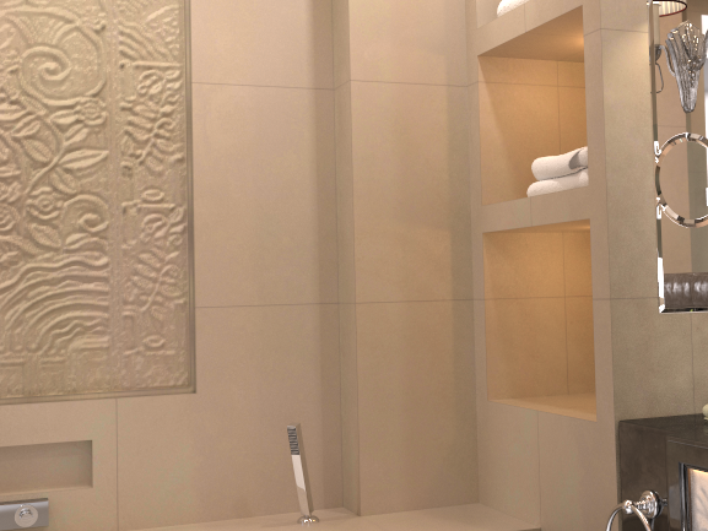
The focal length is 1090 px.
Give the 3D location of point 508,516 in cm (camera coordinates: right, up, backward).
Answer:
(43, -69, -300)

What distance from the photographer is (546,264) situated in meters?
3.22

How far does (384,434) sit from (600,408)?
0.77 m

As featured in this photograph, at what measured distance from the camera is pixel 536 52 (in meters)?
3.13

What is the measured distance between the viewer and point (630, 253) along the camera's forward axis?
2.53 meters

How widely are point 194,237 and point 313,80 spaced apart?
23.2 inches

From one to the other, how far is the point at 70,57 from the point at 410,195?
102 centimetres

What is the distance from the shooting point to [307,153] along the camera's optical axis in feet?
10.6

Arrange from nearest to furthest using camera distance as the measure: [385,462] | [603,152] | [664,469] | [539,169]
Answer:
1. [664,469]
2. [603,152]
3. [539,169]
4. [385,462]

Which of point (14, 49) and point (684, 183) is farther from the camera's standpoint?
point (14, 49)

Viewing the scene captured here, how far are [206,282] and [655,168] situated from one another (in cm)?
130

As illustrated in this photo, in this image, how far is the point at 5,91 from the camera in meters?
3.00

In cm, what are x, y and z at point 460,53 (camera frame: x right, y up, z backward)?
(32, 64, -324)

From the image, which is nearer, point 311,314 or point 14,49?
point 14,49

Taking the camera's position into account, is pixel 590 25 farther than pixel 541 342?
No

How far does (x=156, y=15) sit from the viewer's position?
3.13m

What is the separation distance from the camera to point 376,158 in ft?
10.3

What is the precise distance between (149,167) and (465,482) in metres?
1.29

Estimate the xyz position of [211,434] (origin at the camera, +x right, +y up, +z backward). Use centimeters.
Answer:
(-40, -48, -312)

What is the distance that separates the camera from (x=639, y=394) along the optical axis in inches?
99.4

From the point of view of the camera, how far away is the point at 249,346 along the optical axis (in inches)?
125

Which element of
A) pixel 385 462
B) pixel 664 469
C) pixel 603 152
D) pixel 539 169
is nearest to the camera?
pixel 664 469

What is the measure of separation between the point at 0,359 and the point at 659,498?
174 centimetres
